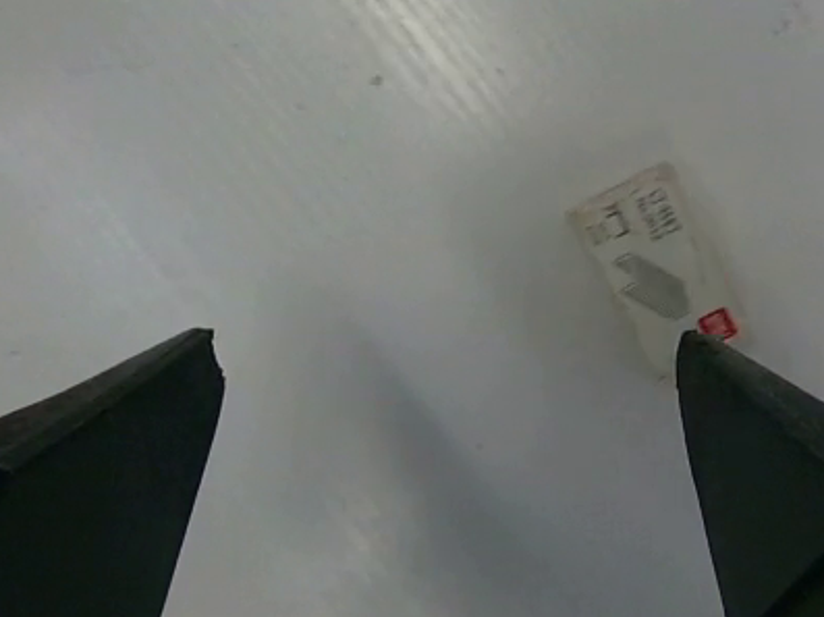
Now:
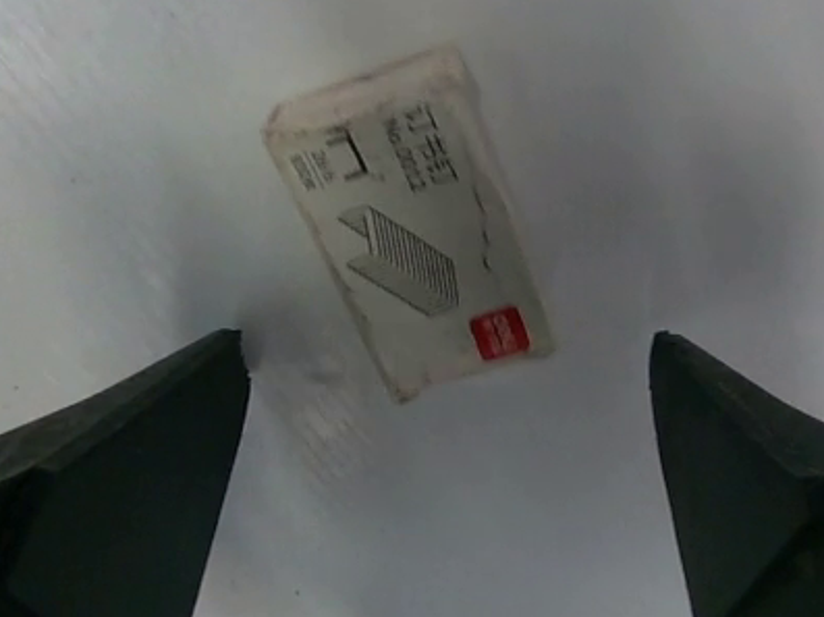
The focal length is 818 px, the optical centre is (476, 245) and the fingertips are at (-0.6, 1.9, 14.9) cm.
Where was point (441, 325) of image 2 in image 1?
[681, 324]
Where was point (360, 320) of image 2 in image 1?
[631, 328]
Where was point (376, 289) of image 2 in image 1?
[640, 305]
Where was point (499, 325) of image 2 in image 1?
[716, 320]
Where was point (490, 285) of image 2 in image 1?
[708, 294]
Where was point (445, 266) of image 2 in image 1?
[680, 286]
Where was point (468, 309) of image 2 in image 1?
[697, 312]
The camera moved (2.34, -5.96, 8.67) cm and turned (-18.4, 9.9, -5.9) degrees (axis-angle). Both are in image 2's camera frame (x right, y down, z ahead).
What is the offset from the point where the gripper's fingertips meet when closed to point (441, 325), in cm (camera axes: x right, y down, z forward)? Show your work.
Same point in image 1: (681, 324)
Lens distortion: small
Corrected for the turn = (681, 324) rotated by (18.4, -9.9, 5.9) degrees = (542, 73)
Parallax in y = 73 - 325 = -252 px
Pixels from centre = 73 - 245 = -172 px
Depth = (focal length * move down - pixels from centre * move ahead) / parallax = (818 * (-5.96) - (-172) * 8.67) / (-252) = (-4875.28 - (-1491.24)) / (-252) = -3384.04 / (-252) = 13.4 cm
Right of the camera = (x - centre x) * depth / focal length = (441 - 476) * 13.4 / 818 = -0.6 cm
Down from the camera = (y - centre y) * depth / focal length = (325 - 245) * 13.4 / 818 = 1.3 cm
From the fingertips = (right, down, depth) - fingertips = (-0.6, 1.3, 13.4) - (-0.6, 1.9, 14.9) = (0.0, -0.6, -1.5) cm
Between the fingers? maybe
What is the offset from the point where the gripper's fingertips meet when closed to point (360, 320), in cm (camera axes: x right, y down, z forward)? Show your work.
Same point in image 1: (631, 328)
Lens distortion: small
Corrected for the turn = (631, 328) rotated by (18.4, -9.9, 5.9) degrees = (493, 71)
Parallax in y = 71 - 320 = -249 px
Pixels from centre = 71 - 245 = -174 px
Depth = (focal length * move down - pixels from centre * move ahead) / parallax = (818 * (-5.96) - (-174) * 8.67) / (-249) = (-4875.28 - (-1508.58)) / (-249) = -3366.7 / (-249) = 13.5 cm
Right of the camera = (x - centre x) * depth / focal length = (360 - 476) * 13.5 / 818 = -1.9 cm
Down from the camera = (y - centre y) * depth / focal length = (320 - 245) * 13.5 / 818 = 1.2 cm
From the fingertips = (right, down, depth) - fingertips = (-1.9, 1.2, 13.5) - (-0.6, 1.9, 14.9) = (-1.3, -0.7, -1.4) cm
Between the fingers? maybe
